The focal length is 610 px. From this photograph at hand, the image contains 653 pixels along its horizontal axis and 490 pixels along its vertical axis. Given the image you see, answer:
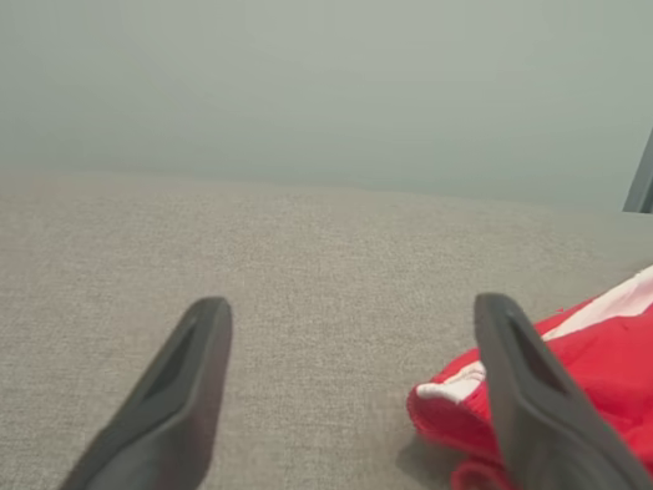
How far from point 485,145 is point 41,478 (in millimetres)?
690

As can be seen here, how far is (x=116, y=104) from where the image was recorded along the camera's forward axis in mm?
773

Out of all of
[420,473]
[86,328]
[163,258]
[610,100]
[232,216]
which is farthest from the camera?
[610,100]

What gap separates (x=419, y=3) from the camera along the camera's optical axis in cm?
72.1

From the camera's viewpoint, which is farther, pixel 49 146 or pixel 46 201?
pixel 49 146

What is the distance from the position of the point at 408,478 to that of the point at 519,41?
2.090ft

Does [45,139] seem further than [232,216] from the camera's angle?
Yes

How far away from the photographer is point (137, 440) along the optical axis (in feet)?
0.243

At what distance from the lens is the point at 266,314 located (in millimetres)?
329

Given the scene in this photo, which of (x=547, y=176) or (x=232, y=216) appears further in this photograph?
(x=547, y=176)

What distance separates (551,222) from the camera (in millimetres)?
481

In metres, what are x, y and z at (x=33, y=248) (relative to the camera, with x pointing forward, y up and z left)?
(0.373, -0.002, 0.174)

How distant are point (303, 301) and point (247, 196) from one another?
0.542 feet

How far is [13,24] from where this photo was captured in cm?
72.6

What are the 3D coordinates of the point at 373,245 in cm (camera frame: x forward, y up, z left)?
(41.2, 0.0, -3.1)

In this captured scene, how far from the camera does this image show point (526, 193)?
0.833m

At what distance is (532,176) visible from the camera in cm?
82.6

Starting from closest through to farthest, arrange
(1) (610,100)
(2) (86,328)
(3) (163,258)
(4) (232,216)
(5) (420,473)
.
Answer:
(5) (420,473) < (2) (86,328) < (3) (163,258) < (4) (232,216) < (1) (610,100)

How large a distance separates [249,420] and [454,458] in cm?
8.8

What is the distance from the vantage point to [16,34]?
28.78 inches

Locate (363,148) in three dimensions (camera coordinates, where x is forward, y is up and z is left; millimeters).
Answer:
(805, 126, -48)

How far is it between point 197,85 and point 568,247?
0.504 metres

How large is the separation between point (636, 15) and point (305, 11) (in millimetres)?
399
